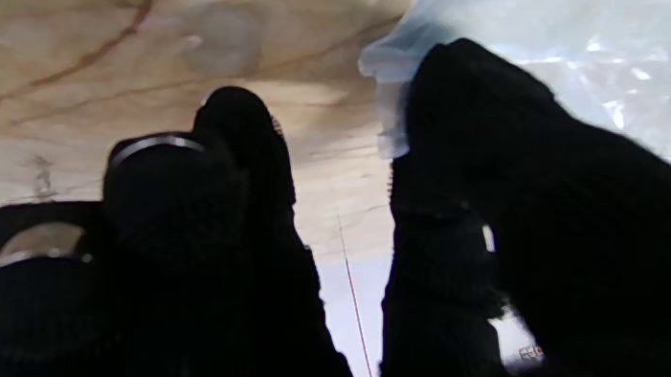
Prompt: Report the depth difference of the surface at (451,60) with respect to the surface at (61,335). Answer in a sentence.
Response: The surface at (451,60) is farther by 2.8 cm.

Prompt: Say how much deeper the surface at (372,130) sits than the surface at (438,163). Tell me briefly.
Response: Around 6.4 cm, I think.

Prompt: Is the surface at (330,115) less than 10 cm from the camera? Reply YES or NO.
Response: NO.

